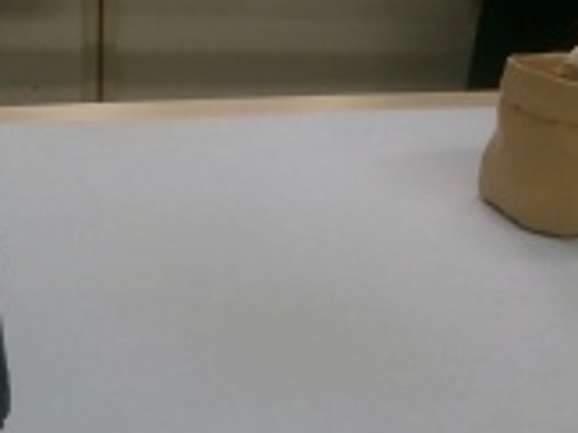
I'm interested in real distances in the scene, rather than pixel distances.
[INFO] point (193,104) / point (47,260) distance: 28.9cm
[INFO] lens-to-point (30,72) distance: 150.0cm
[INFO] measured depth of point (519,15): 146.7cm
